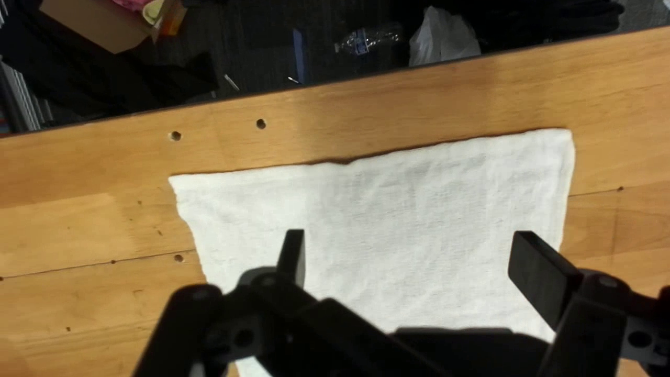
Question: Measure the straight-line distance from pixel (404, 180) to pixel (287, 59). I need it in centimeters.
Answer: roughly 87.9 centimeters

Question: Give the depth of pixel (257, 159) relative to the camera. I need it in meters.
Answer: I'd estimate 0.360 meters.

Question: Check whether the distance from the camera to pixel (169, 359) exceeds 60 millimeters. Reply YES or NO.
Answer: YES

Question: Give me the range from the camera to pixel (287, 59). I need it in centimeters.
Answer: That's 112.8 centimeters.

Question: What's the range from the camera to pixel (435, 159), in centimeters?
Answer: Approximately 35.4 centimeters.

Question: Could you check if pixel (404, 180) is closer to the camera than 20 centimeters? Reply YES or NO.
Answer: NO

